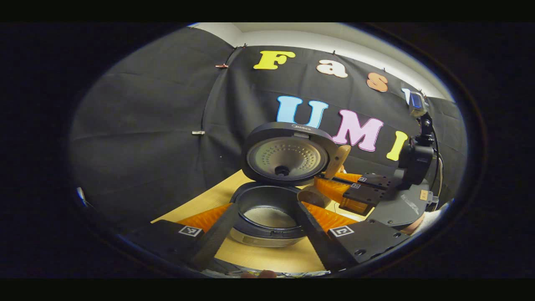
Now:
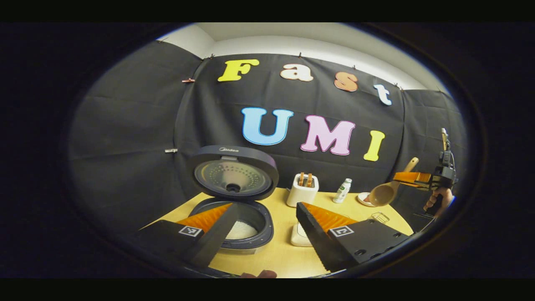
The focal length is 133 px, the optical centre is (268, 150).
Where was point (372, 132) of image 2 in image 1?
[397, 132]
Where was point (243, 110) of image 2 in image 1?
[279, 98]
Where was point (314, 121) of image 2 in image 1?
[347, 115]
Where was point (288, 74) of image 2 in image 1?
[324, 68]
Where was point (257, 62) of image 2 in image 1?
[293, 55]
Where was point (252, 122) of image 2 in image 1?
[287, 110]
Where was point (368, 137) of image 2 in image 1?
[393, 136]
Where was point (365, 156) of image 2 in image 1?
[388, 155]
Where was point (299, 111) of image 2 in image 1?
[334, 104]
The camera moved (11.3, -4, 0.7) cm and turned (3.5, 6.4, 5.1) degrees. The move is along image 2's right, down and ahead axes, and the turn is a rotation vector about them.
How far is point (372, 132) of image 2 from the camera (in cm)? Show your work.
In image 1: (397, 132)
Lens distortion: too large to triangulate
Depth by eye: about 73.8 cm
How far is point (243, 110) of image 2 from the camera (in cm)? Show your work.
In image 1: (279, 98)
Lens distortion: too large to triangulate
Depth by eye: about 81.6 cm
